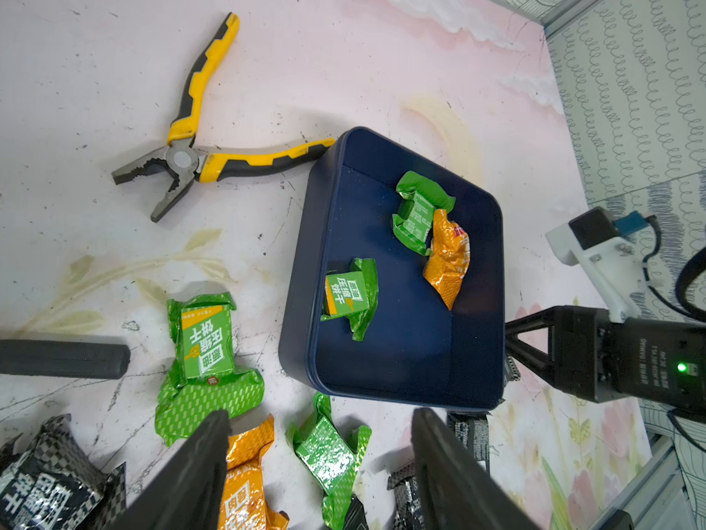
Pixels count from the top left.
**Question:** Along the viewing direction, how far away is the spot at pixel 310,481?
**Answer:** 0.228 metres.

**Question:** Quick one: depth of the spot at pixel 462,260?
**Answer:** 0.311 metres.

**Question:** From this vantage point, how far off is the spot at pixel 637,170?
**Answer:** 0.570 metres.

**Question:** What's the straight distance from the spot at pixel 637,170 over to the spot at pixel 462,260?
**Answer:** 0.485 metres.

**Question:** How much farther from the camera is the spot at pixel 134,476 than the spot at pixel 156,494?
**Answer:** 0.109 metres.

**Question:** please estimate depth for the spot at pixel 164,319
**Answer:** 0.189 metres.

